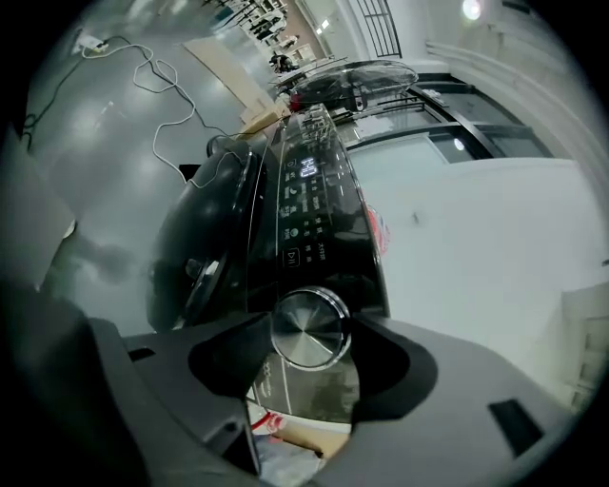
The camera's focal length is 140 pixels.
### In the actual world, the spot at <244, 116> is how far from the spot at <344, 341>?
75.1 inches

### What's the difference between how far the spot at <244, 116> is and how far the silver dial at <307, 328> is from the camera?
42.3 inches

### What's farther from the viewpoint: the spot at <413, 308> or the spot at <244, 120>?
The spot at <244, 120>

